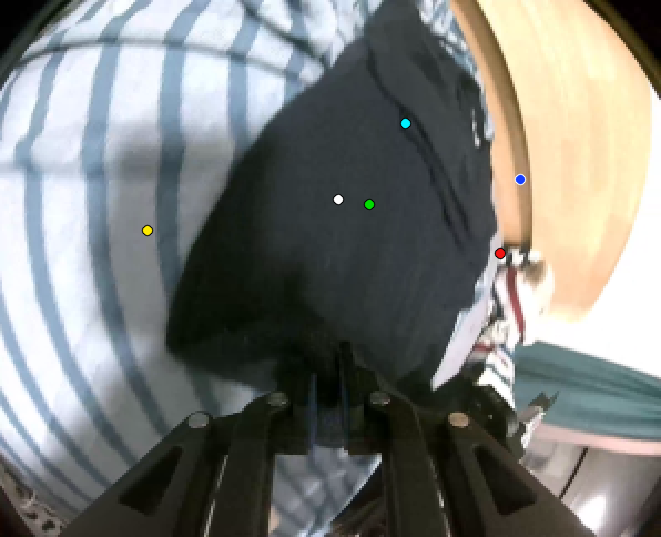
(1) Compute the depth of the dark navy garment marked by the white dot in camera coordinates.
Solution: 0.166 m
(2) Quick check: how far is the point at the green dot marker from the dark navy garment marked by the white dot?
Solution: 0.032 m
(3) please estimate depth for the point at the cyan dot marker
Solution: 0.185 m
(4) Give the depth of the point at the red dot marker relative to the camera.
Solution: 0.592 m
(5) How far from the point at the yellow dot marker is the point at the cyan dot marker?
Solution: 0.210 m
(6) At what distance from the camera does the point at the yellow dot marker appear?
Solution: 0.102 m
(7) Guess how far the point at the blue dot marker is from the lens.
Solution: 0.416 m
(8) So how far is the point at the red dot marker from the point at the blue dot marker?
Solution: 0.238 m
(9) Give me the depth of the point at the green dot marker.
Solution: 0.186 m
